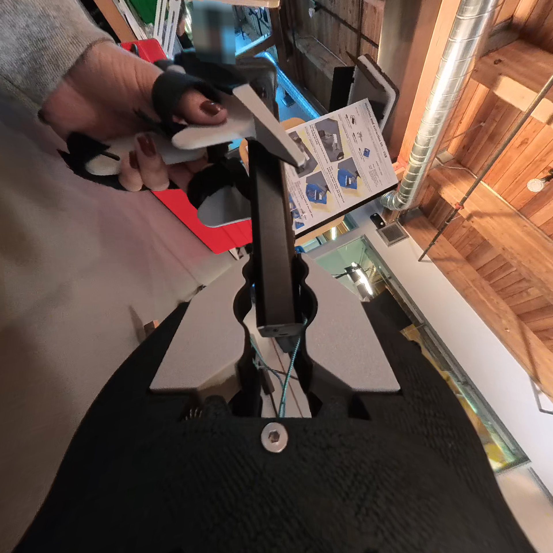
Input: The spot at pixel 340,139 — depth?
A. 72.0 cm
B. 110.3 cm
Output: A
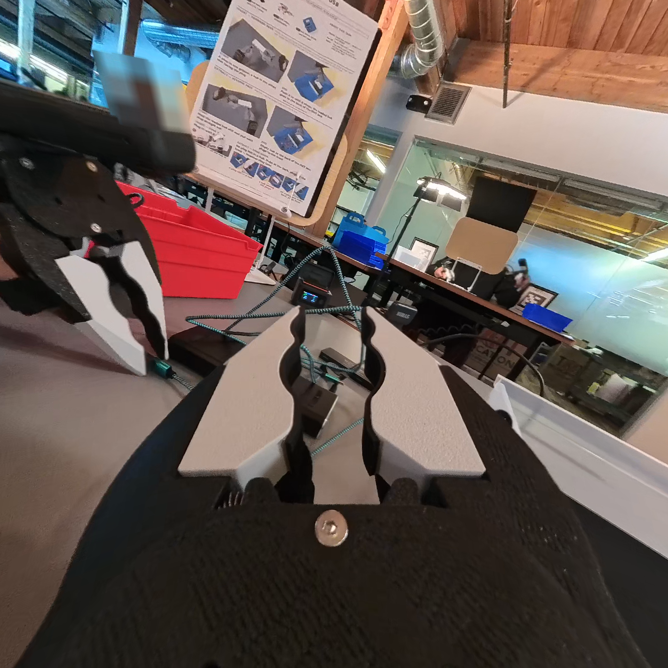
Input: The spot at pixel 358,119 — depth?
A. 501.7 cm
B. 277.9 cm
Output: B
